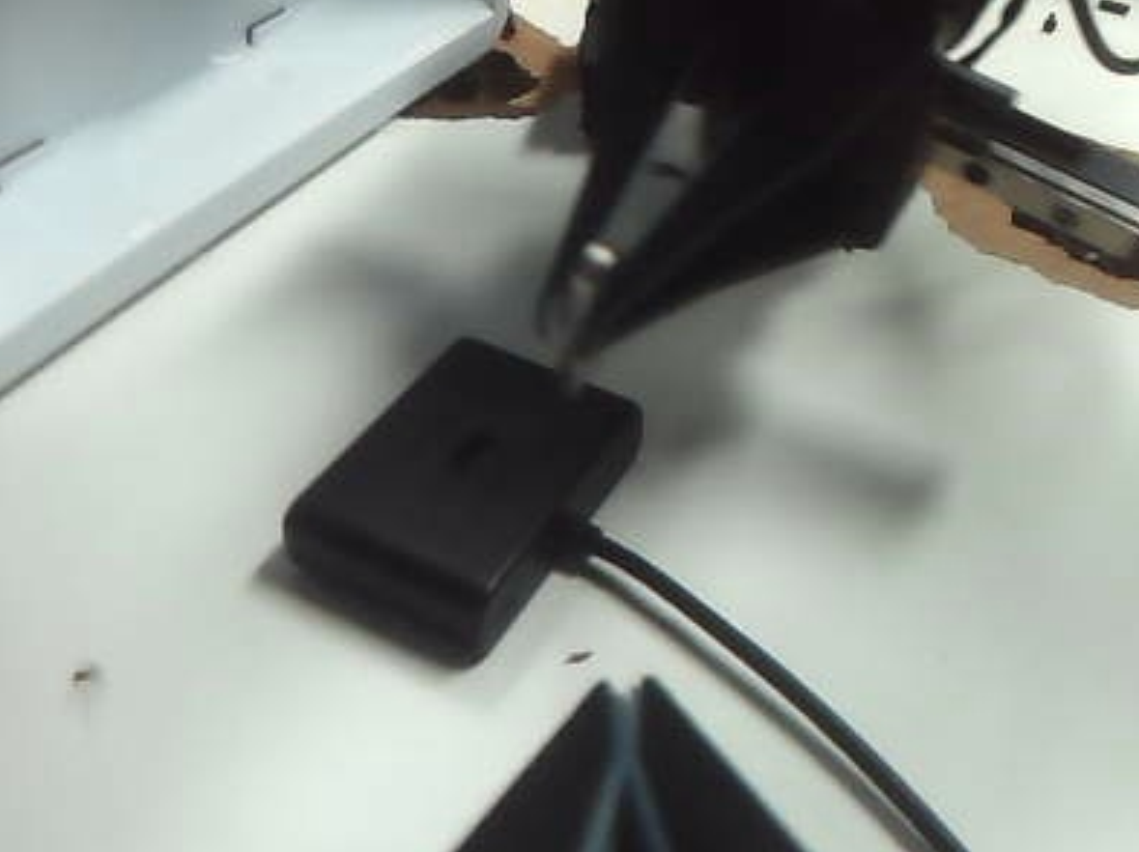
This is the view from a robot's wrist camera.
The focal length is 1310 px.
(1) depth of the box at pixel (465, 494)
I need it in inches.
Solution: 11.3
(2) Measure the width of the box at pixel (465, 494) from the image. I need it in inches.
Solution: 2.9
